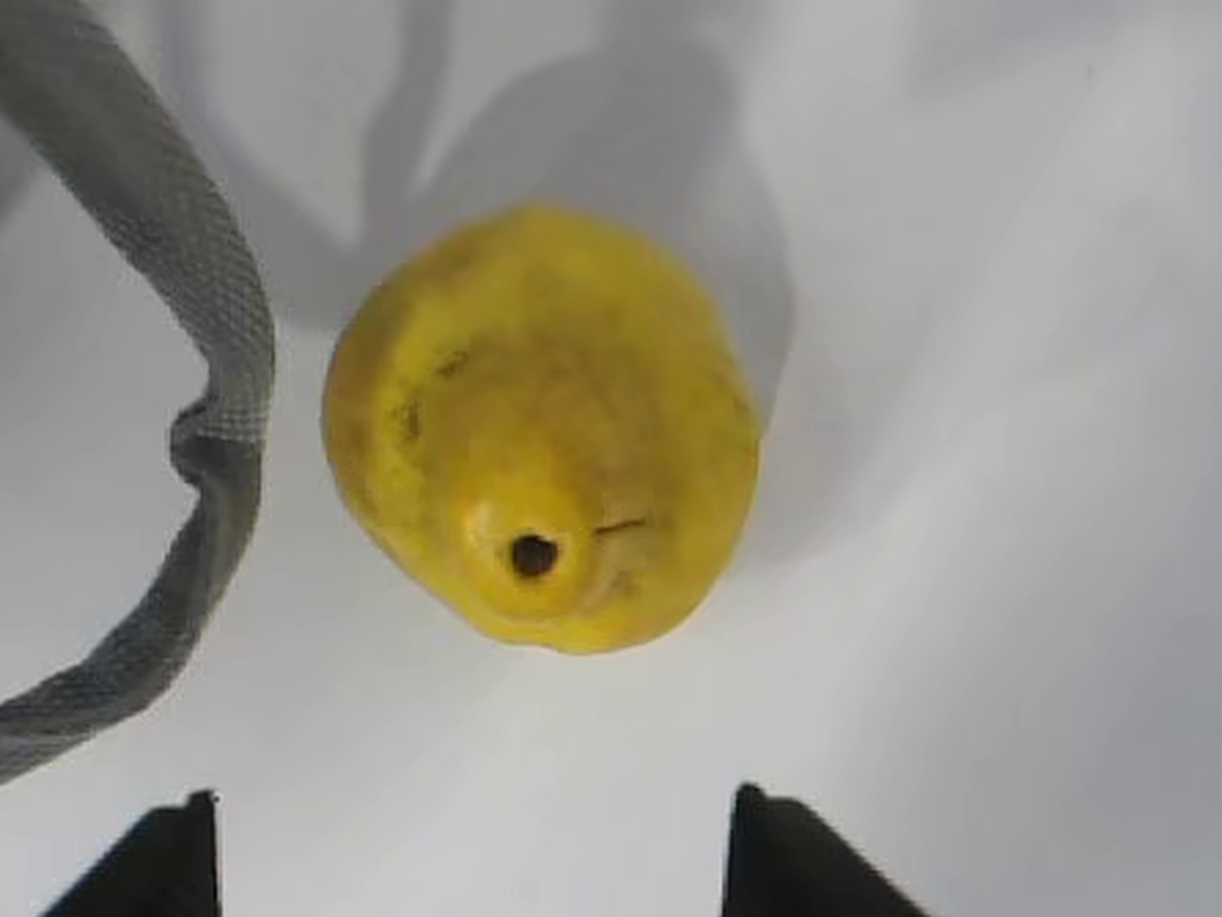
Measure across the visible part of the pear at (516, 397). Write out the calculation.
Actual span ≈ 7.3 cm
Edges: (377, 289), (730, 565)
Apparent span = sqrt((730 - 377)^2 + (565 - 289)^2) = 448 px
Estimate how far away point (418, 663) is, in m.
0.272
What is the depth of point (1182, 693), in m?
0.244
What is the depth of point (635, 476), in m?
0.192
